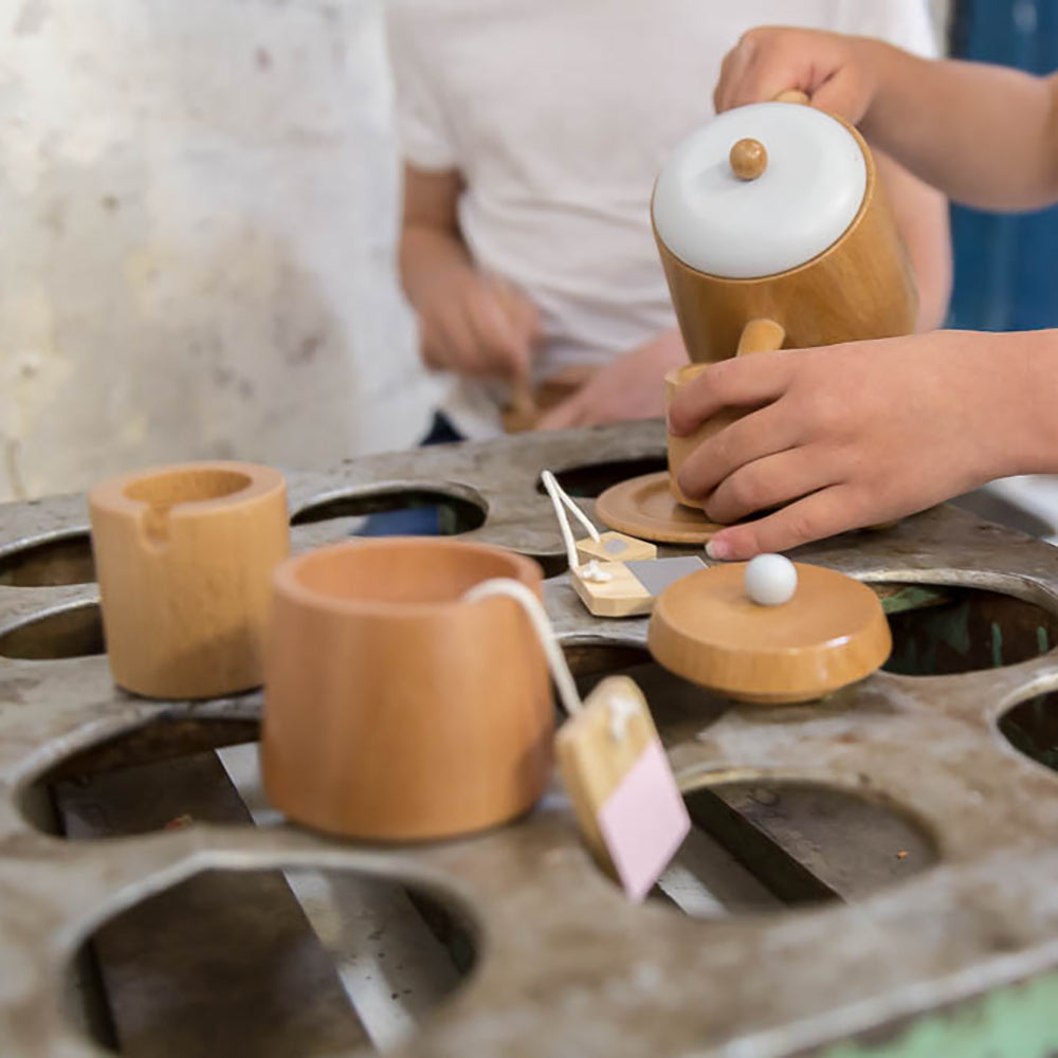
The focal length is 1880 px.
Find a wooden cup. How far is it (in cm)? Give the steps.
Pixel: (403, 692)
Endpoints: (380, 540), (426, 838)
Size in the image = √((426 - 380)² + (838 - 540)²) = 302 px
Actual size ≈ 6.5 cm
Distance from the camera = focal length × actual size / size in the image = 1880 × 6.5 / 302 = 40.5 cm
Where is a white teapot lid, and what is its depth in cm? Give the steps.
Pixel: (762, 202)
Endpoints: (658, 230), (861, 153)
Size in the image = √((861 - 658)² + (230 - 153)²) = 217 px
Actual size ≈ 6.7 cm
Distance from the camera = focal length × actual size / size in the image = 1880 × 6.7 / 217 = 58.0 cm
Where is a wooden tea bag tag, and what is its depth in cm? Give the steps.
Pixel: (621, 786)
Endpoints: (600, 685), (646, 892)
Size in the image = √((646 - 600)² + (892 - 685)²) = 212 px
Actual size ≈ 4.6 cm
Distance from the camera = focal length × actual size / size in the image = 1880 × 4.6 / 212 = 40.8 cm
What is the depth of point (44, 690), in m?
0.488
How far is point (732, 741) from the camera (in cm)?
44.8
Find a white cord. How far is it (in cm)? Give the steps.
Pixel: (540, 631)
Endpoints: (497, 578), (580, 709)
Size in the image = √((580 - 497)² + (709 - 578)²) = 155 px
Actual size ≈ 3.4 cm
Distance from the camera = focal length × actual size / size in the image = 1880 × 3.4 / 155 = 41.2 cm
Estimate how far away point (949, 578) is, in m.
0.550
